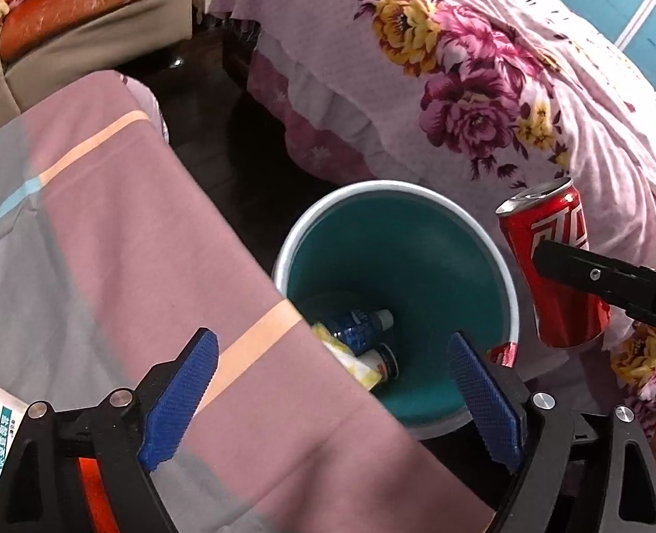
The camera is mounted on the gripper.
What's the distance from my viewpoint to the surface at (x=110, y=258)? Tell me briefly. Maybe 17.2 centimeters.
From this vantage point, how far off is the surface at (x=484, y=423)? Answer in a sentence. The surface at (x=484, y=423) sits about 7.8 centimeters away.
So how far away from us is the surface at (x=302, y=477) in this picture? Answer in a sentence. It's 14.9 centimeters away.
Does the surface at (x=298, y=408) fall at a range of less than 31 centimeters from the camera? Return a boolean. true
